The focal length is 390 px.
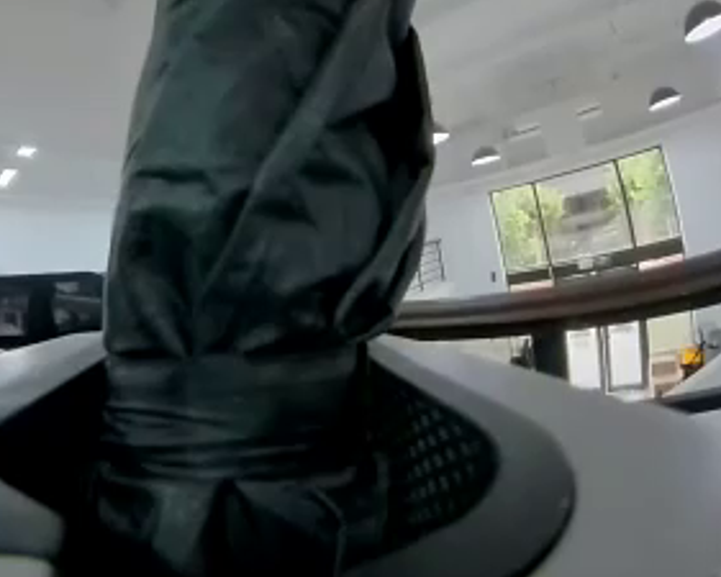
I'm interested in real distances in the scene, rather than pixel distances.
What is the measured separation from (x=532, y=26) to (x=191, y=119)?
5731 mm

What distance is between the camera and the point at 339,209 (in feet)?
0.299

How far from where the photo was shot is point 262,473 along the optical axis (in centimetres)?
9.9

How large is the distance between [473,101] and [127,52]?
5.102 m

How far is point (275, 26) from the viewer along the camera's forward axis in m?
0.076

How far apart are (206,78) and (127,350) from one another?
6.9 cm

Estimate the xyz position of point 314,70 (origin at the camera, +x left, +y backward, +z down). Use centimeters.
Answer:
(0.9, -8.2, -5.1)

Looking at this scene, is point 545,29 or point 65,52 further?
point 545,29

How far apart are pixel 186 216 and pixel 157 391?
4.3 centimetres

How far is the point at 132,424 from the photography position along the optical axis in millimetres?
88

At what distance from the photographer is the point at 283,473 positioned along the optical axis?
0.101 metres

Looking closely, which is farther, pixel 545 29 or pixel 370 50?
pixel 545 29

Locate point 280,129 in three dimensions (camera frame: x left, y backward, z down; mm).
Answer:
(17, -82, -36)

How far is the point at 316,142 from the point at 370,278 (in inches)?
1.42

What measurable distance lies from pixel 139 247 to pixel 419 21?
194.23 inches

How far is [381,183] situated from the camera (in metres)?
0.097

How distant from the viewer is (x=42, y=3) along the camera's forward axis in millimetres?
1849

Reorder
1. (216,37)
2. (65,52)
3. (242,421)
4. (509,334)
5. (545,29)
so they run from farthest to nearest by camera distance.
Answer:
1. (545,29)
2. (65,52)
3. (509,334)
4. (242,421)
5. (216,37)

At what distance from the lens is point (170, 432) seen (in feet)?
0.295

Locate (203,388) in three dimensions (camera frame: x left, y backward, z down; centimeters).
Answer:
(3.5, -8.9, 2.5)

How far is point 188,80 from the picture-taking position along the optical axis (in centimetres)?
7.4

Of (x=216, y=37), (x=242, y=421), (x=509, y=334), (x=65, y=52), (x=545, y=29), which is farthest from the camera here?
(x=545, y=29)

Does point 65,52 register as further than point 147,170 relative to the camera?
Yes
